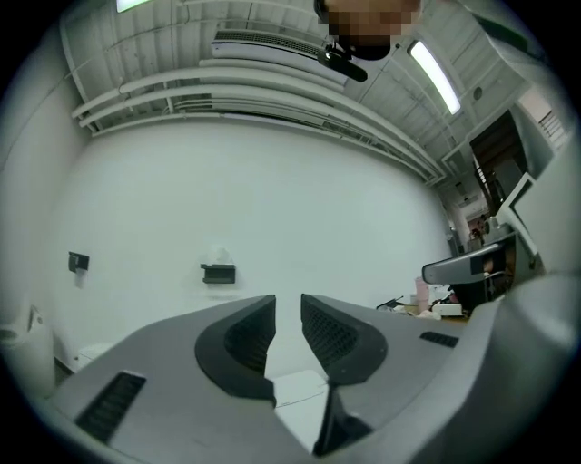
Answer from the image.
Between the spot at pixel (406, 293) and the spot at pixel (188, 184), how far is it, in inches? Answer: 83.1 in
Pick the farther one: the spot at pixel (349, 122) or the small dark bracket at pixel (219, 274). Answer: the spot at pixel (349, 122)
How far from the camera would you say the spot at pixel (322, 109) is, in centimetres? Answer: 112.0 cm
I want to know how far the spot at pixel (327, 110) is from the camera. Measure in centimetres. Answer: 113.0 cm
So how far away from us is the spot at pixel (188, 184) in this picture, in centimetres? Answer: 82.2 cm
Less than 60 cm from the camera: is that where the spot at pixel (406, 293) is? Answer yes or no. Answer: no
